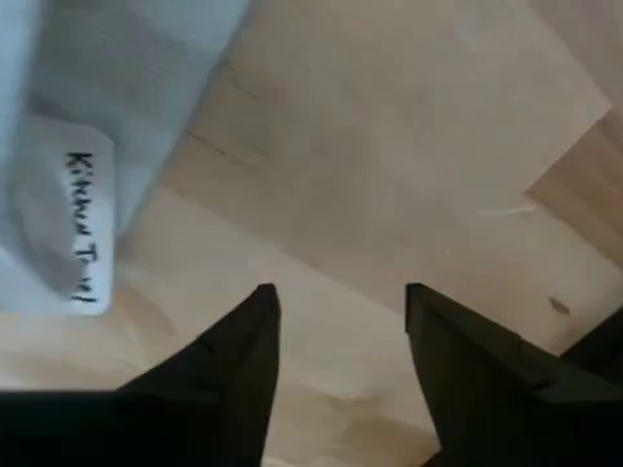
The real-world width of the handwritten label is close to 0.9 inches.
